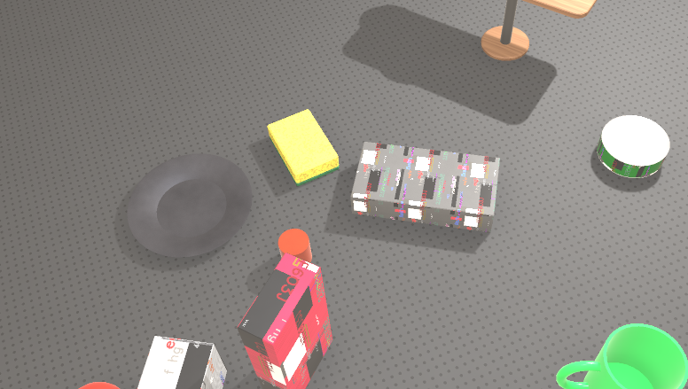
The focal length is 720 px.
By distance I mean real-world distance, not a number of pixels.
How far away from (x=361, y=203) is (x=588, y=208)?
0.290 metres

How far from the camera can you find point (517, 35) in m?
1.109

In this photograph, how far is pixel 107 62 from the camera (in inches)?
44.82

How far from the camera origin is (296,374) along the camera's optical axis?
76.0 cm

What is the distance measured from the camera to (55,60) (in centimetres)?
114.8

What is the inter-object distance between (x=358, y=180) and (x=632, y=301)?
35.8 centimetres

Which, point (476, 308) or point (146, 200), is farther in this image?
point (146, 200)

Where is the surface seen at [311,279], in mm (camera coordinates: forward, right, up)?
(695, -31, -82)

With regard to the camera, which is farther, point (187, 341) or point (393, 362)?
point (393, 362)

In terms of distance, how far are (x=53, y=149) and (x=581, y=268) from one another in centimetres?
74.2

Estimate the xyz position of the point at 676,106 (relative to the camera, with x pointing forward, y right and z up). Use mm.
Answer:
(1019, 464, 122)

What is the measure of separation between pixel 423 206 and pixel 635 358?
293 mm

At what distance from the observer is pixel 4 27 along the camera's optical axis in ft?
3.946

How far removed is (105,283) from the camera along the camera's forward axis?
906 mm

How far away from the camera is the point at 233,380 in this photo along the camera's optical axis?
2.699 ft

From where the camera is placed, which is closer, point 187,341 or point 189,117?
point 187,341

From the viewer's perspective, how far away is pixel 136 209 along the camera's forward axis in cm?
95.4

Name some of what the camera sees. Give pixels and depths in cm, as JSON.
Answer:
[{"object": "can", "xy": [633, 146], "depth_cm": 93.9}, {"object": "sponge", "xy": [303, 147], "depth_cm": 97.8}, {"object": "cylinder", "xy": [295, 244], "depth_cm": 87.8}, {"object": "mug", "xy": [635, 368], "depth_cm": 80.0}]
